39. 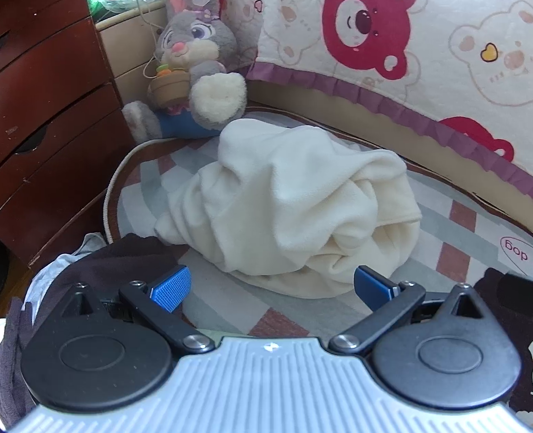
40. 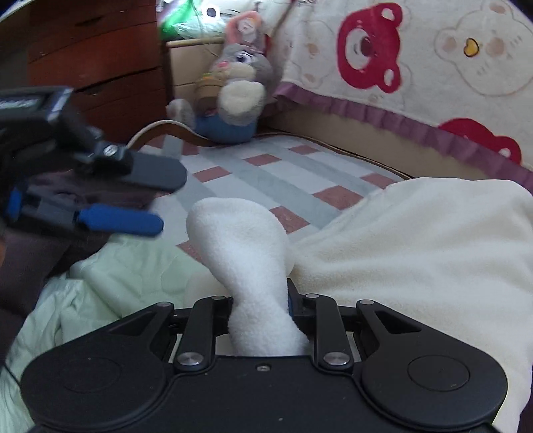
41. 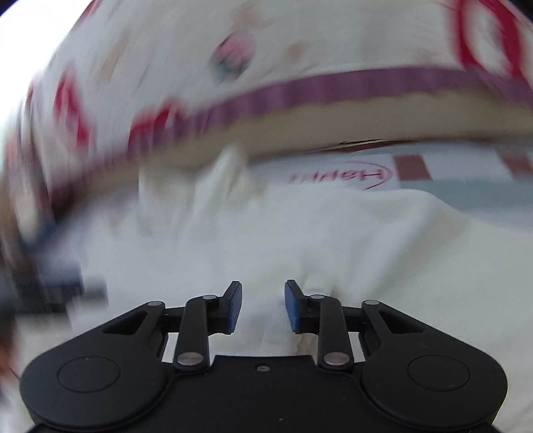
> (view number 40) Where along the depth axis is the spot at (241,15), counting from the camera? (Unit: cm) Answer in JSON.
{"answer_cm": 59.2}
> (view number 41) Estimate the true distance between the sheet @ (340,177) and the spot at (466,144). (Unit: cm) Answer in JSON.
{"answer_cm": 21.9}
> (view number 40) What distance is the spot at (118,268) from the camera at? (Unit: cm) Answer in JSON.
{"answer_cm": 25.7}
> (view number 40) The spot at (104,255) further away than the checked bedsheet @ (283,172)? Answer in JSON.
{"answer": false}
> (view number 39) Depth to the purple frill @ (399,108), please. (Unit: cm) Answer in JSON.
{"answer_cm": 46.6}
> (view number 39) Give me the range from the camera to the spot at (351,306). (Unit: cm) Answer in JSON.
{"answer_cm": 35.2}
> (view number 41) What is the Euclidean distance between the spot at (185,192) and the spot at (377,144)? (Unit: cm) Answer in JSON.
{"answer_cm": 31.2}
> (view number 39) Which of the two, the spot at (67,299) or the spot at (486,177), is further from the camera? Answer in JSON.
{"answer": "spot at (486,177)"}
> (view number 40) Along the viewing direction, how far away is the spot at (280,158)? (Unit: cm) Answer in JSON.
{"answer_cm": 58.3}
